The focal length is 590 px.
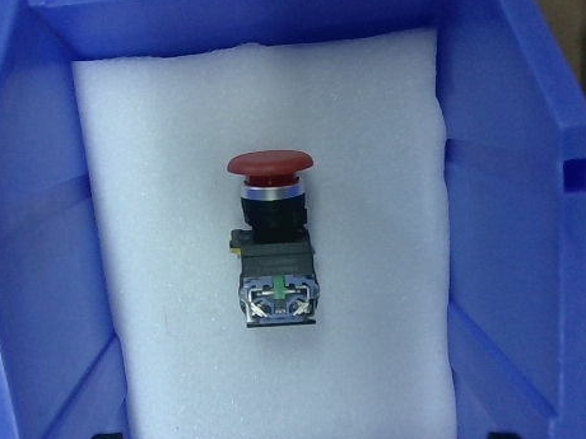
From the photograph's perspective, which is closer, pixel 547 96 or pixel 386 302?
pixel 547 96

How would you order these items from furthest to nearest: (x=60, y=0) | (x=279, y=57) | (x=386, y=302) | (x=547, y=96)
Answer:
(x=386, y=302) > (x=279, y=57) > (x=60, y=0) > (x=547, y=96)

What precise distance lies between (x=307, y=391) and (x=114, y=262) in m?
0.119

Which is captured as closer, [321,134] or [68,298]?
[68,298]

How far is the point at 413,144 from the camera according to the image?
0.933 ft

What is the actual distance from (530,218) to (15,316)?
17.9cm

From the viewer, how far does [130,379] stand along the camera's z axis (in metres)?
0.301

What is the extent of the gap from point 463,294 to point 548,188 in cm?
10.4

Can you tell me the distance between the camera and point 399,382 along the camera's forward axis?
307 millimetres

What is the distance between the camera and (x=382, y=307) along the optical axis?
0.984 ft

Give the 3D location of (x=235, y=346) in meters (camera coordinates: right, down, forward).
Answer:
(-0.030, 0.065, 0.301)

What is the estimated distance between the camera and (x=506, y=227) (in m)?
0.224

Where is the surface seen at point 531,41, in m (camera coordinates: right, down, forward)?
(0.078, -0.058, 0.198)

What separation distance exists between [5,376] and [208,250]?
0.120 meters

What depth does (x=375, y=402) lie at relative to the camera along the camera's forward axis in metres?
0.309

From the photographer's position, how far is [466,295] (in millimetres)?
276

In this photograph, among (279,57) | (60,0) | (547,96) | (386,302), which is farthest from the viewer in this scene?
(386,302)

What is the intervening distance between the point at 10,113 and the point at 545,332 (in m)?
0.200

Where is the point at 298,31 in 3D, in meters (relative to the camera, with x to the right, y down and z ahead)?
(0.002, -0.085, 0.267)

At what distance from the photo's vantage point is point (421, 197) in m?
0.290

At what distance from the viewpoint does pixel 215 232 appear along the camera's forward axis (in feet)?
0.949

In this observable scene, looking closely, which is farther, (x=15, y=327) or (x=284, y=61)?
(x=284, y=61)

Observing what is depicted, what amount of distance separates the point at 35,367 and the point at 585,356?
0.618 ft
